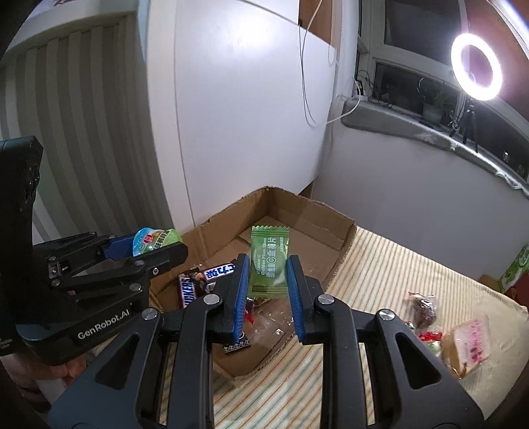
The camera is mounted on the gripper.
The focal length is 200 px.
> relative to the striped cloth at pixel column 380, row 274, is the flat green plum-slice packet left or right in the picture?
Left.
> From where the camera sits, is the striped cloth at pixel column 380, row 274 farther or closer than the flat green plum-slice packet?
Farther.
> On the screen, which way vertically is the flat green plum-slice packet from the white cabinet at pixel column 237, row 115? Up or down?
Down.
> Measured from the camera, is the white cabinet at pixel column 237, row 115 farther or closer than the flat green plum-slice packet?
Farther.
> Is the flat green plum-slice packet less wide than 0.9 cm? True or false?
False.
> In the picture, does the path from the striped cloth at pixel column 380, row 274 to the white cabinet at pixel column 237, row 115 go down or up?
Up.
